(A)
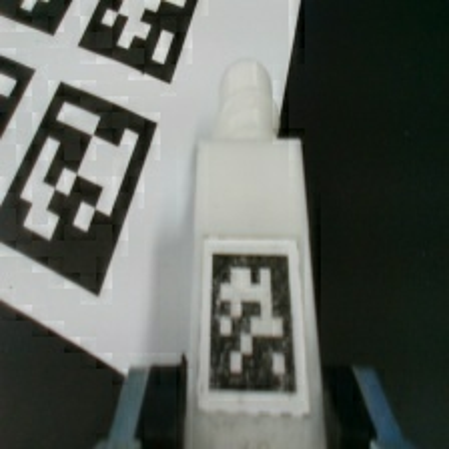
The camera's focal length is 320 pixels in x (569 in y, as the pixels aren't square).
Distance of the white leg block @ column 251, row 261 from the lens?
7.1 centimetres
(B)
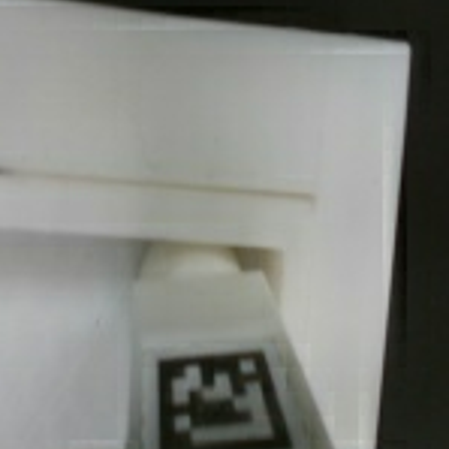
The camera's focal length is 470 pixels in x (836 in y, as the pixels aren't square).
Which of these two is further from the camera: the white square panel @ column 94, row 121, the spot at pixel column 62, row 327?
the spot at pixel column 62, row 327
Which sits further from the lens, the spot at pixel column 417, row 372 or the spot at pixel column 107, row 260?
the spot at pixel column 417, row 372
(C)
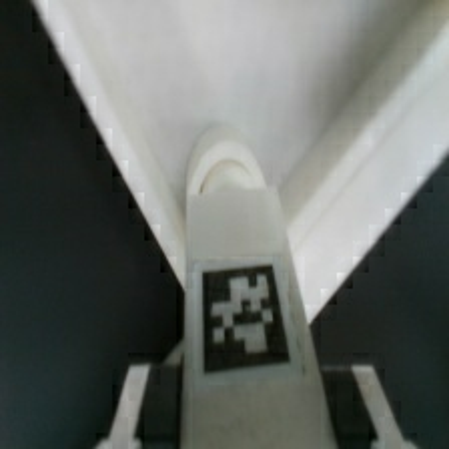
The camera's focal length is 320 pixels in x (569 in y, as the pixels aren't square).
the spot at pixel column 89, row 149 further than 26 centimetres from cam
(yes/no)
no
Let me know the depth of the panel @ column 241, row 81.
14.3 centimetres
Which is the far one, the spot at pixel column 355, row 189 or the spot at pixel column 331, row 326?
the spot at pixel column 331, row 326
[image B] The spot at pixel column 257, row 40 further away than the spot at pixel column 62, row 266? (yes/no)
no
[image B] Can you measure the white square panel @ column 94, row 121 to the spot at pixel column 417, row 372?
11.3 centimetres
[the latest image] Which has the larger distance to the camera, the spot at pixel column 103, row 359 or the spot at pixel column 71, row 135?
the spot at pixel column 103, row 359
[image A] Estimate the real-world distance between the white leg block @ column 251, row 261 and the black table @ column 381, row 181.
7.7 centimetres
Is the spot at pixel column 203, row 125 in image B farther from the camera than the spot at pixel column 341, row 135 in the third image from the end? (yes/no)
no
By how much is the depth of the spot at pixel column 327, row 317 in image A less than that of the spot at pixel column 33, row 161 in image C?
3.3 centimetres
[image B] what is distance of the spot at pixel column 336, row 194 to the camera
11.6 centimetres
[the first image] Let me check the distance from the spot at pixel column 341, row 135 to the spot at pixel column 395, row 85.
3.1 centimetres
